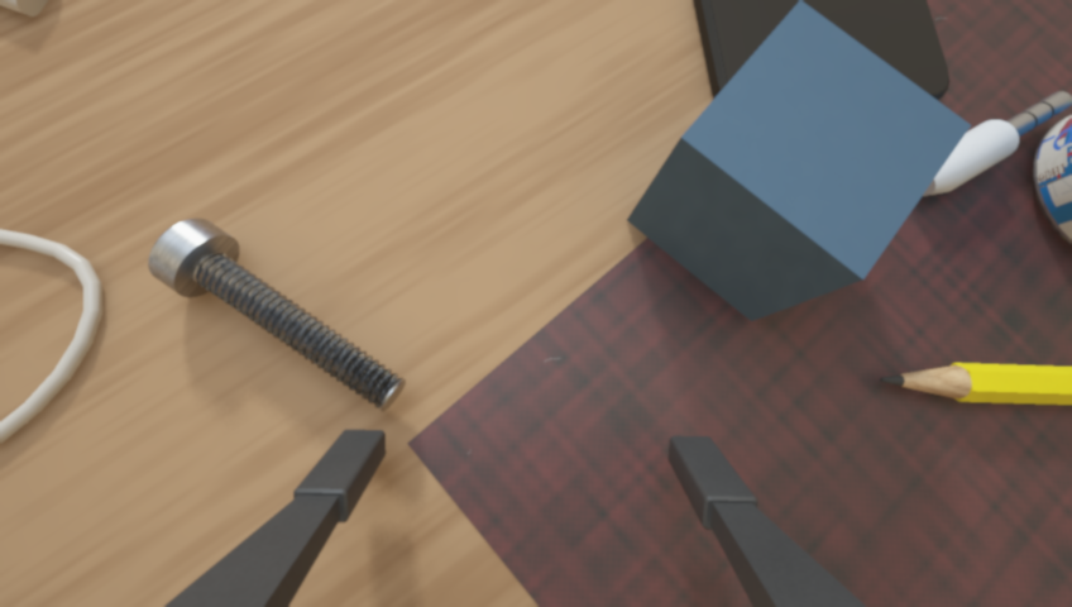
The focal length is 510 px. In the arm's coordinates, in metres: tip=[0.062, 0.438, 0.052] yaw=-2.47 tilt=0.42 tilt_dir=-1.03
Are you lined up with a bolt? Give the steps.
Bolt: at (213, 267)
Spot straight below the gripper: (524, 442)
Offset right in the image ≈ -0.078 m
Offset up in the image ≈ 0.042 m
Image right, in the arm's axes = (cos(yaw), sin(yaw)) = (cos(-2.47), sin(-2.47)) = (-0.783, -0.622)
Image up, in the arm's axes = (-sin(yaw), cos(yaw)) = (0.622, -0.783)
Move = offset right × image right + offset up × image up = -0.078 × (-0.783, -0.622) + 0.042 × (0.622, -0.783) = (0.087, 0.016) m
Goal = tip + move = (0.062, 0.438) + (0.087, 0.016) = (0.149, 0.454) m
Length of the move = √(0.087² + 0.016²) = 0.088 m
Lined up (within 0.02 m)? 0.088 ≥ 0.02, so no
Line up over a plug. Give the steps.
Plug: at (994, 143)
Spot straight below the gripper: (524, 442)
Offset right in the image ≈ 0.137 m
Offset up in the image ≈ 0.089 m
Image right, in the arm's axes = (cos(yaw), sin(yaw)) = (cos(-2.47), sin(-2.47)) = (-0.783, -0.622)
Image up, in the arm's axes = (-sin(yaw), cos(yaw)) = (0.622, -0.783)
Move = offset right × image right + offset up × image up = 0.137 × (-0.783, -0.622) + 0.089 × (0.622, -0.783) = (-0.052, -0.155) m
Goal = tip + move = (0.062, 0.438) + (-0.052, -0.155) = (0.010, 0.283) m
Length of the move = √((-0.052)² + (-0.155)²) = 0.163 m
Already lined up (within 0.02 m)? 0.163 ≥ 0.02, so no
